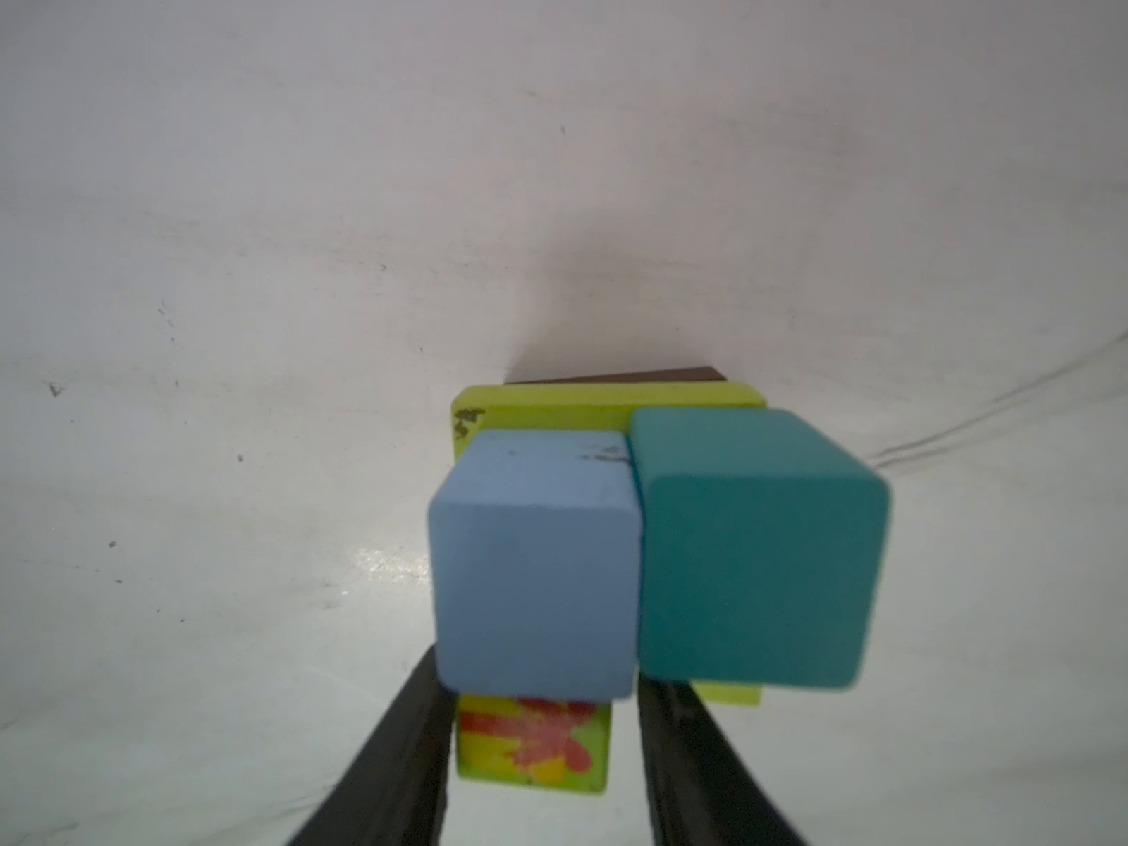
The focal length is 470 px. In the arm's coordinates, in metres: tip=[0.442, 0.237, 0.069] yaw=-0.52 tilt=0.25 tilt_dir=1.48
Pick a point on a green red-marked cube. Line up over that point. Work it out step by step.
Green red-marked cube: at (533, 745)
Going straight down, the gripper lands at: (538, 671)
Error right in the image ≈ 0.000 m
Error up in the image ≈ -0.006 m
Image right, in the arm's axes = (cos(yaw), sin(yaw)) = (cos(-0.52), sin(-0.52)) = (0.868, -0.497)
Image up, in the arm's axes = (-sin(yaw), cos(yaw)) = (0.497, 0.868)
Move = error right * image right + error up * image up = 0.000 * (0.868, -0.497) + (-0.006) * (0.497, 0.868) = (-0.003, -0.005) m
New position = tip + move = (0.442, 0.237) + (-0.003, -0.005) = (0.439, 0.232) m
Distance to move = sqrt((-0.003)^2 + (-0.005)^2) = 0.006 m
Lined up already (within 0.02 m)? 0.006 < 0.02, so yes
